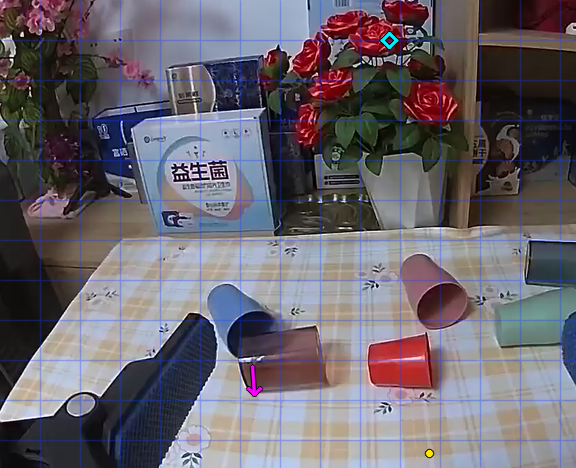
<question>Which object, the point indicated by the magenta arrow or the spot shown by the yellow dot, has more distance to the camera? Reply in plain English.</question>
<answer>Comparing the point indicated by the magenta arrow with the spot shown by the yellow dot, the object at greater depth is the point indicated by the magenta arrow.</answer>
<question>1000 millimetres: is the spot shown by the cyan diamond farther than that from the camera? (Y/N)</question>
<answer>N</answer>
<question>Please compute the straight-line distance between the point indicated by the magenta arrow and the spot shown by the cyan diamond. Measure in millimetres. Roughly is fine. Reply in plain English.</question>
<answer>The Euclidean distance from the point indicated by the magenta arrow to the spot shown by the cyan diamond measures 482 millimetres.</answer>
